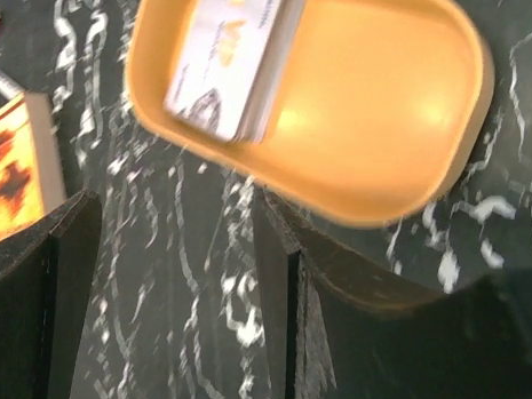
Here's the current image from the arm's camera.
so is the tan oval tray at (362,151) left of the tool tip or what
Return a boolean. False
Along the direction of approach, how far does the tan oval tray at (362,151) lie ahead of the tips? Around 7.2 centimeters.
